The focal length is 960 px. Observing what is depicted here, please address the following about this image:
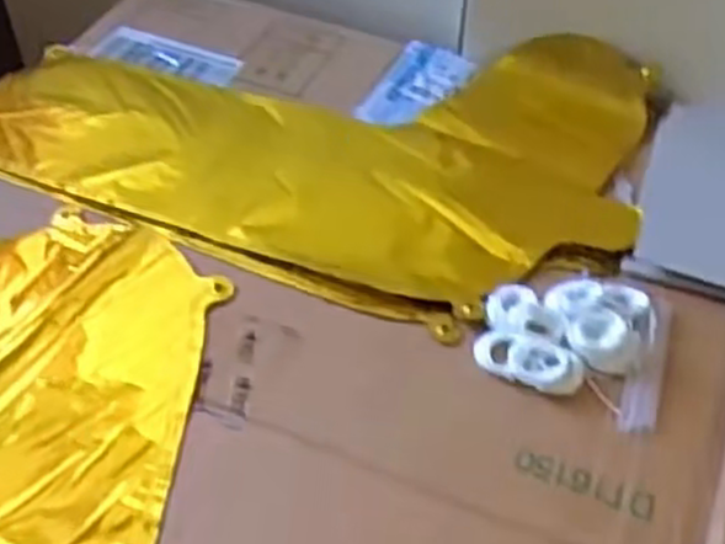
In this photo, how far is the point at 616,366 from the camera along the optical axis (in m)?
0.471

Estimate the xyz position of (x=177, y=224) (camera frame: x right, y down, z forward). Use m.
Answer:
(-0.103, -0.026, 0.534)

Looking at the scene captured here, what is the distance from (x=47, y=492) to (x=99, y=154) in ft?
0.742

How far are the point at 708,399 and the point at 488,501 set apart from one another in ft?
0.407

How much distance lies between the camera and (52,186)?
55.3cm

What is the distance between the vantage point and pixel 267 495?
43.0 centimetres

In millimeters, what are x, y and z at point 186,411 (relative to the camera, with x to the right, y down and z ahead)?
(-83, 66, 454)

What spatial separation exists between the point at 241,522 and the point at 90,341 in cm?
12.2

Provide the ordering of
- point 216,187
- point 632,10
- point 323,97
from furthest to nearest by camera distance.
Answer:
point 632,10, point 323,97, point 216,187

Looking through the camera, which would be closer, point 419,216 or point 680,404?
point 680,404

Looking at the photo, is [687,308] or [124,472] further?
[687,308]

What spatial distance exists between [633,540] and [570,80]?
0.323m

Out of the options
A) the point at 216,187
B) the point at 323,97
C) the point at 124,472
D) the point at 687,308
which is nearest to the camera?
the point at 124,472

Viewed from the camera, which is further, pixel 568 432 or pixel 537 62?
pixel 537 62

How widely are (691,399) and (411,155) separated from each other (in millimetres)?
216

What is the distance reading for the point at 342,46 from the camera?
2.192ft

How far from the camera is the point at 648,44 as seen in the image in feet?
2.512

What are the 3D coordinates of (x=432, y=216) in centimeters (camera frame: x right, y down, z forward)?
(3.9, -3.1, 53.5)

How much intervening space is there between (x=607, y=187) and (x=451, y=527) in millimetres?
241

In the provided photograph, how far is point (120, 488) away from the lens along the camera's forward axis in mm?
426

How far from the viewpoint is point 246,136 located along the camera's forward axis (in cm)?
58.9

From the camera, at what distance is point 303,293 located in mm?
505

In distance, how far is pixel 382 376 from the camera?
474mm
